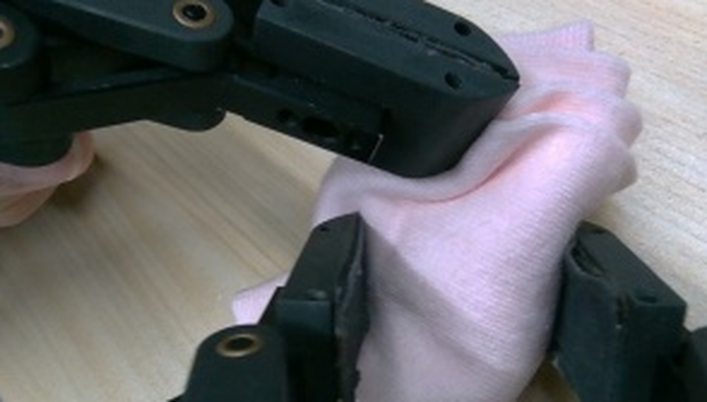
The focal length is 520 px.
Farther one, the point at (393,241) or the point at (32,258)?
The point at (32,258).
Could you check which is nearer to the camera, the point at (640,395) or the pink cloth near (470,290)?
The point at (640,395).
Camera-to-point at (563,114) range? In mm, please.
Approximately 78mm.
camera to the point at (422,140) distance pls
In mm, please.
Approximately 84mm.
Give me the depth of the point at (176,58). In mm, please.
Approximately 71mm.
